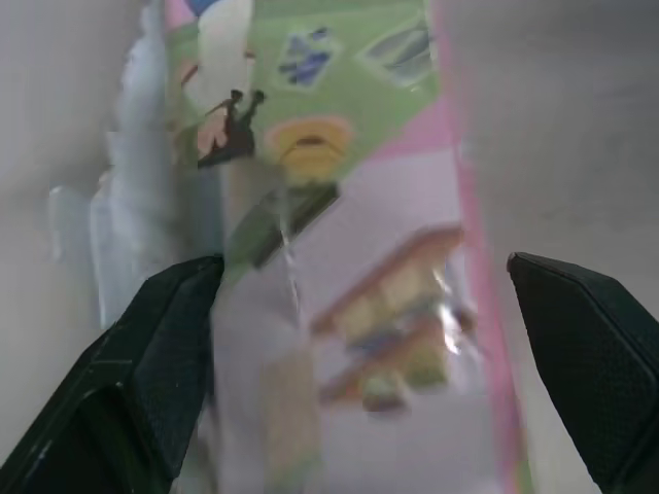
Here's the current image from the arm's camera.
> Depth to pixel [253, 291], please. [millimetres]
78
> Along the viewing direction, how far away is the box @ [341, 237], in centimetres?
7.7
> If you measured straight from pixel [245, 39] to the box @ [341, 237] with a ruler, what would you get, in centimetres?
4.8
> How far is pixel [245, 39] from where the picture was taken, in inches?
3.4
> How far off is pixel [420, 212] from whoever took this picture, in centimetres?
7.5
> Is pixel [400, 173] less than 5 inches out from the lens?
Yes.
